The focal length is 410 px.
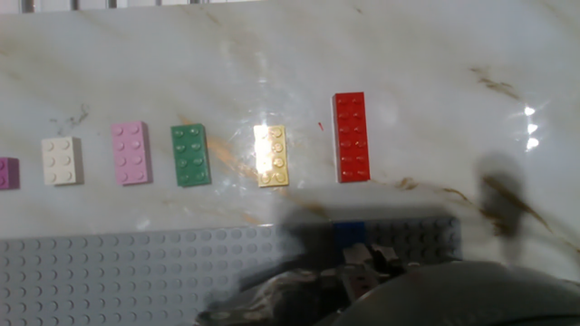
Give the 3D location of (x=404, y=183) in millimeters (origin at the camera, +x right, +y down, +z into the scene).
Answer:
(61, 10, 230)

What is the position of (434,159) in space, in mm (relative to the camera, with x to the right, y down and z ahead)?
(78, -3, 232)

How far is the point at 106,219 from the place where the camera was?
220 millimetres

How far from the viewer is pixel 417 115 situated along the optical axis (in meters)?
0.233

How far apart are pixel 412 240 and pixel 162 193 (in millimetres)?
139

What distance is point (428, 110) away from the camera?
0.234 meters

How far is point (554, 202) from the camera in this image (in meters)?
0.235

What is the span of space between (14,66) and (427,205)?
0.781 ft

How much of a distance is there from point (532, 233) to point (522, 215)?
0.038 feet

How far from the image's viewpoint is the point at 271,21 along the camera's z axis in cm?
23.1

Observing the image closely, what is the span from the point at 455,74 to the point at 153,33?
171 millimetres

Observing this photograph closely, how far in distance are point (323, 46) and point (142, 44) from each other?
0.100 meters

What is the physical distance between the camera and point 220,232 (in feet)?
0.729

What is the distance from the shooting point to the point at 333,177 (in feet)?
0.749

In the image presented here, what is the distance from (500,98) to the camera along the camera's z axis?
237 millimetres

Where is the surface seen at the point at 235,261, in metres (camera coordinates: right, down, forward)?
(-0.033, 0.052, 0.222)

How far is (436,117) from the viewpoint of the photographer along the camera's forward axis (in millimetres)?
234

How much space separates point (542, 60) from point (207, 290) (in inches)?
9.07
